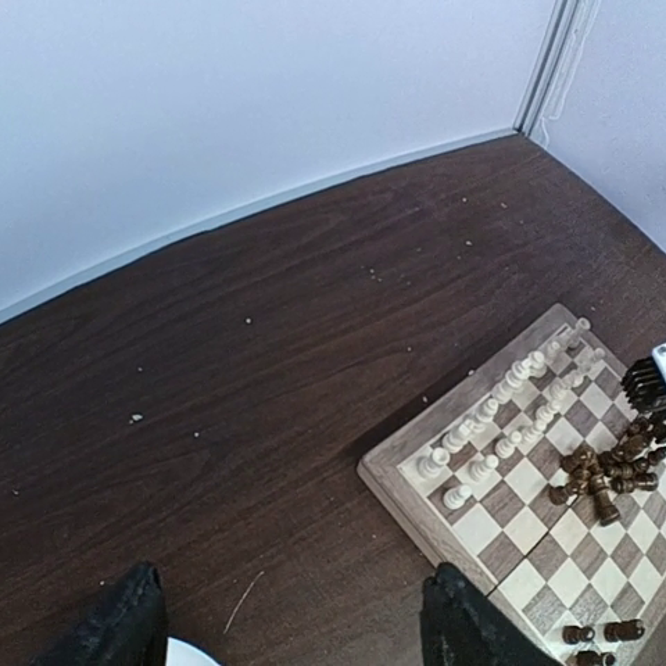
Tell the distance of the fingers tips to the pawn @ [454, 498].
~0.259 m
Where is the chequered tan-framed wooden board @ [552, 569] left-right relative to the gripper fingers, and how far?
right by 0.200 m
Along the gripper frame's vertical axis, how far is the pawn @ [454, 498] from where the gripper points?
down by 0.144 m
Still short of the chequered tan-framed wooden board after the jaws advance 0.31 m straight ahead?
nope
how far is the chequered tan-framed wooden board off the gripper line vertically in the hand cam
down by 0.190 m
